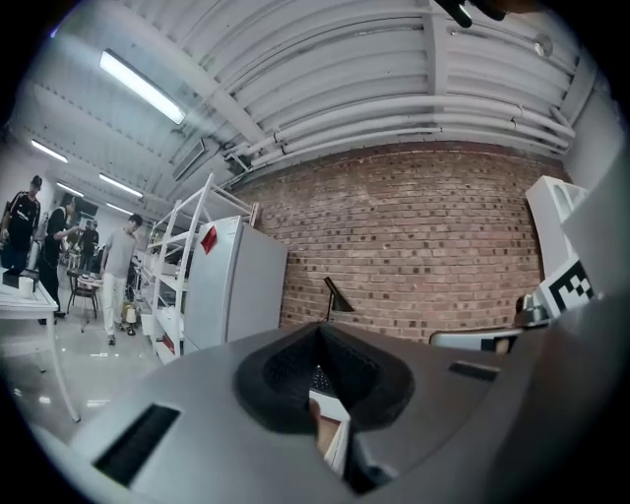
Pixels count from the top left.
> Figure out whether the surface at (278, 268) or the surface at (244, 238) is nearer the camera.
The surface at (244, 238), by the look of it.
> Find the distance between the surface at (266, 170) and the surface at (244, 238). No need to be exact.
roughly 142 centimeters
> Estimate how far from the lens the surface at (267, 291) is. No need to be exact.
Depth: 99 centimeters.
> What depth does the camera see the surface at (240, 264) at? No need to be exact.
Approximately 79 centimeters.
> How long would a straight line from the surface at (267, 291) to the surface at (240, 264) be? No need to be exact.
Close to 30 centimeters.
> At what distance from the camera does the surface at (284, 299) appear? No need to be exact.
About 120 centimeters.
